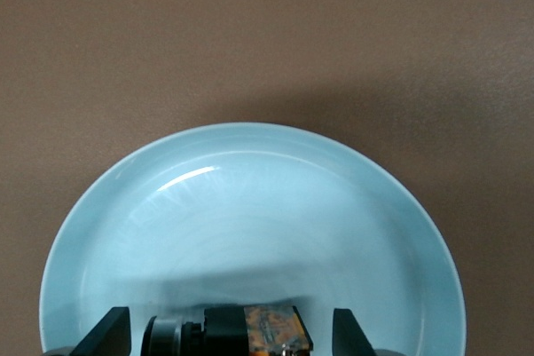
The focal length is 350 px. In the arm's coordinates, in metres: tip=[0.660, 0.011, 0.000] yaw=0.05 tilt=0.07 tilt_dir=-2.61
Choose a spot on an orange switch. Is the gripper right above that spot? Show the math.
Orange switch: at (232, 353)
Where the gripper would land: (231, 327)
Gap right in the picture ≈ 0.004 m
Gap up in the picture ≈ 0.005 m (measured in the arm's xy plane; from this camera angle, the point appears below the landing spot)
Picture right, in the arm's axes = (cos(yaw), sin(yaw)) = (cos(0.05), sin(0.05)) = (0.999, 0.050)
Picture up, in the arm's axes = (-sin(yaw), cos(yaw)) = (-0.050, 0.999)
Move = gap right × picture right + gap up × picture up = 0.004 × (0.999, 0.050) + 0.005 × (-0.050, 0.999) = (0.004, 0.005) m
Target = tip + move = (0.660, 0.011) + (0.004, 0.005) = (0.664, 0.016) m
Distance to move = √(0.004² + 0.005²) = 0.006 m
Lined up (within 0.02 m)? 0.006 < 0.02, so yes
